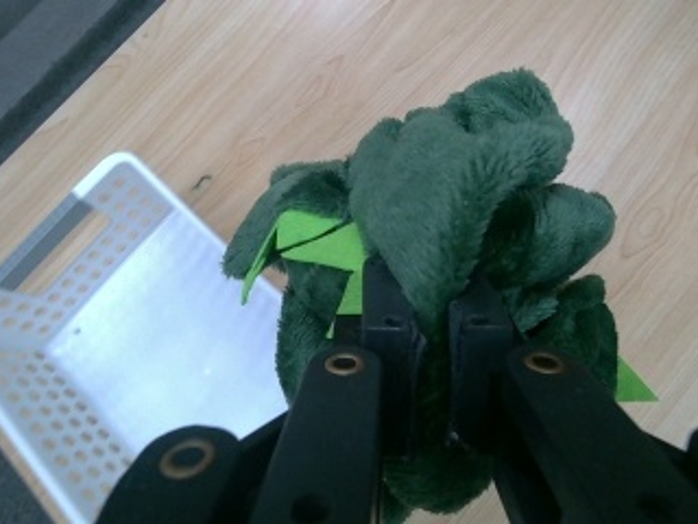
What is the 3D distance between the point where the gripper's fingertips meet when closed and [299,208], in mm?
42

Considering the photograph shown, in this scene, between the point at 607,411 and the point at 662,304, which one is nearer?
the point at 607,411

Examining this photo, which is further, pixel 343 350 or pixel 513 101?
pixel 513 101

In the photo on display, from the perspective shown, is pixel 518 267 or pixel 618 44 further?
pixel 618 44

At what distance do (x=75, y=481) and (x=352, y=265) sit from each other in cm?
26.9

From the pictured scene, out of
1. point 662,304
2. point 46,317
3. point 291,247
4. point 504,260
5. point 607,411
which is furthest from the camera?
point 46,317

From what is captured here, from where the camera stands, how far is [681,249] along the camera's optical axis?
314 mm

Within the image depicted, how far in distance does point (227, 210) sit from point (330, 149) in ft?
0.317

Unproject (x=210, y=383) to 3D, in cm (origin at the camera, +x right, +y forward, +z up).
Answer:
(-10.1, 35.1, -8.9)

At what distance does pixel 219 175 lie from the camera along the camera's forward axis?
0.398 meters

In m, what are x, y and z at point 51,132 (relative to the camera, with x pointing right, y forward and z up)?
(-0.273, 0.444, 0.119)

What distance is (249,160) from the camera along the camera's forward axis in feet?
1.299

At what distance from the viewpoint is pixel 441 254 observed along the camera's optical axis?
0.286 feet

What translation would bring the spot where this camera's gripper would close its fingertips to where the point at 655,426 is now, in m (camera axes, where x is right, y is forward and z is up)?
(0.180, 0.177, -0.097)

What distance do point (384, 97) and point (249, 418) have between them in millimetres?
270

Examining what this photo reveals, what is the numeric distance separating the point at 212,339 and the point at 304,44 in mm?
263

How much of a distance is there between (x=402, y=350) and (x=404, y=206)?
31 millimetres

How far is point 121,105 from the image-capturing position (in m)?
0.436

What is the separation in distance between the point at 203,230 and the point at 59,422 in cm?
16.4

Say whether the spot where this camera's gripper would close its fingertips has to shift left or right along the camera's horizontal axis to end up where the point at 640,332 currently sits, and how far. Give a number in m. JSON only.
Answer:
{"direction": "right", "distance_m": 0.179}

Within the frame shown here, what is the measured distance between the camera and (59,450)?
301 mm

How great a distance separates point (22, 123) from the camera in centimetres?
124.1

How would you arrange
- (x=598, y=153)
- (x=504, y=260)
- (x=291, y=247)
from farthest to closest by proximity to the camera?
(x=598, y=153), (x=291, y=247), (x=504, y=260)

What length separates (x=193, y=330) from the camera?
1.195ft

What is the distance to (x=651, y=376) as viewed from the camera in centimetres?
29.7

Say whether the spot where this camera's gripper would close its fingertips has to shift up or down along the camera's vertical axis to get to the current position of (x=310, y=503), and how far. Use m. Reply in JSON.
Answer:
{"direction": "down", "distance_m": 0.018}

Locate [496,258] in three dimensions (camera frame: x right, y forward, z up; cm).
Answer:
(3.3, 10.6, 0.1)
